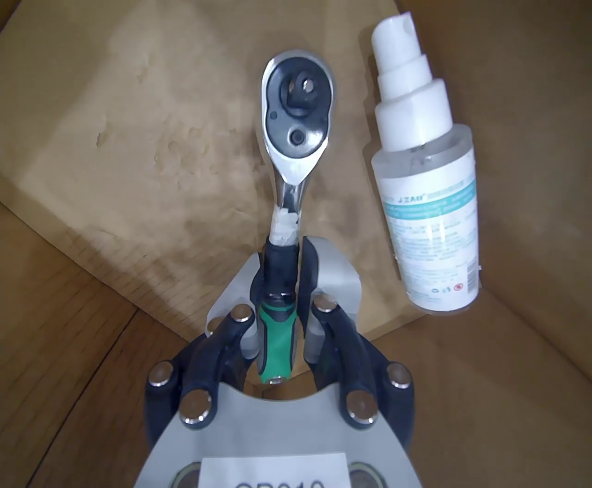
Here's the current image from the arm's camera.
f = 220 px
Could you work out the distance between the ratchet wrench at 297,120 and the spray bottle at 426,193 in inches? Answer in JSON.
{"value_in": 2.3}

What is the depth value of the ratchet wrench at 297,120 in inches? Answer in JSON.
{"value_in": 3.2}

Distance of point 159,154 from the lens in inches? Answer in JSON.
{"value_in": 4.3}

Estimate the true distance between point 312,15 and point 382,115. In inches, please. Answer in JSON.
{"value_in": 2.0}

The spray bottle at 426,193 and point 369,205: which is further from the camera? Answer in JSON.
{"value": "point 369,205"}

